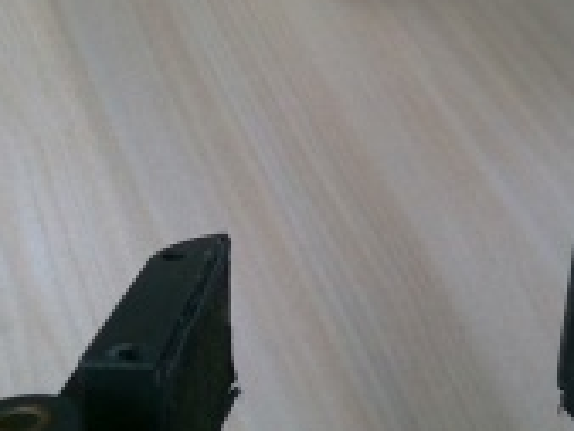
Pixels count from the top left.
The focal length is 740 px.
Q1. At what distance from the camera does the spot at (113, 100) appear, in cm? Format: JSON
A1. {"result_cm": 21.3}

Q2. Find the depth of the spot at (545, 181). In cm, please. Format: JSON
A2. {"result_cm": 18.6}

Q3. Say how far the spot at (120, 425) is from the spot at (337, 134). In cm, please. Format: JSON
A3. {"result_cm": 13.7}

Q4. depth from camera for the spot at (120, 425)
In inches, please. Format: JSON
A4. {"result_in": 2.8}

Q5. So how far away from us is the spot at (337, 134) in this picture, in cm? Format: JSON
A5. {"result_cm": 19.9}

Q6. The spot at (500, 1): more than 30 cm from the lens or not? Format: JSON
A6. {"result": false}

